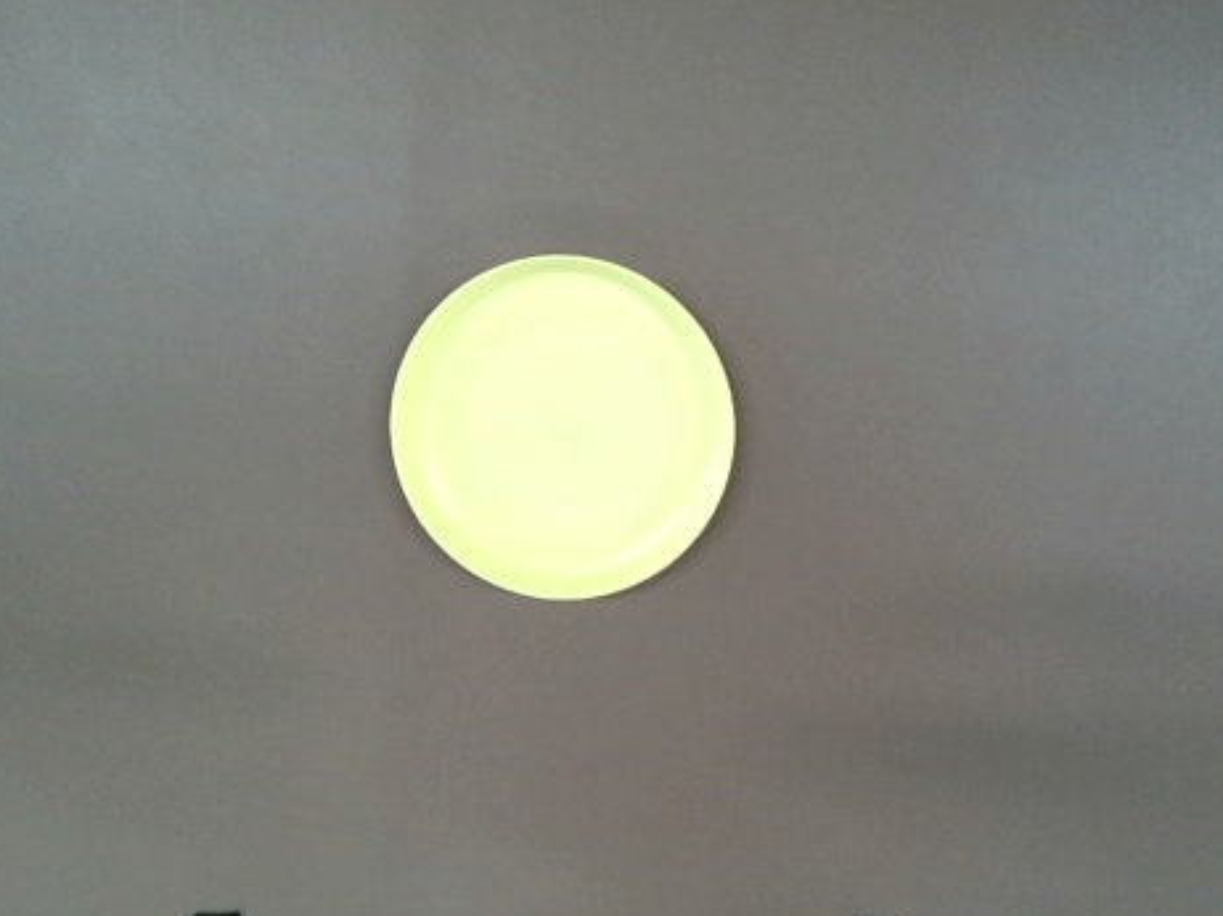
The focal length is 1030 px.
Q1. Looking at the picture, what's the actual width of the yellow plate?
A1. 18.5 cm

